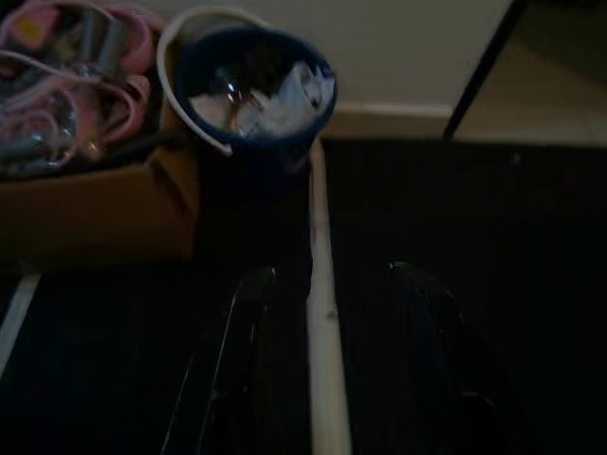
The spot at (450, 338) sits 2.9 in from the camera.
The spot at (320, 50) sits 32.0 in from the camera.
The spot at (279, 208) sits 34.3 in from the camera.
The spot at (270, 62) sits 29.1 in from the camera.
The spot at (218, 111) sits 28.6 in from the camera.
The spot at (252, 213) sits 34.0 in from the camera.
